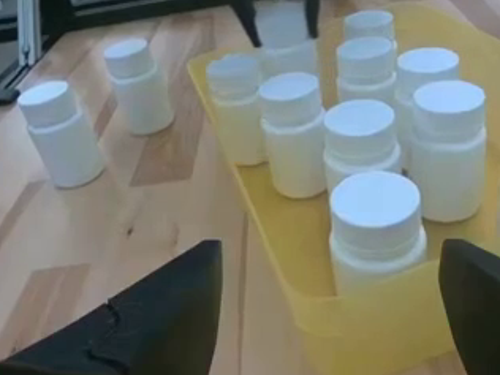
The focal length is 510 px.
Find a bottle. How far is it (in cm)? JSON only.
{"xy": [448, 113], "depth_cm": 24.9}
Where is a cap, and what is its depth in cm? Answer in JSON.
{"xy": [128, 56], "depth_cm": 39.2}
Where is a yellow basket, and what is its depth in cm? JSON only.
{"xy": [374, 331], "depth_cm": 19.4}
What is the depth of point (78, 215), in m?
0.35
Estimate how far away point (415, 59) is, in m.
0.30
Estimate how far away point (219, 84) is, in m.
0.33
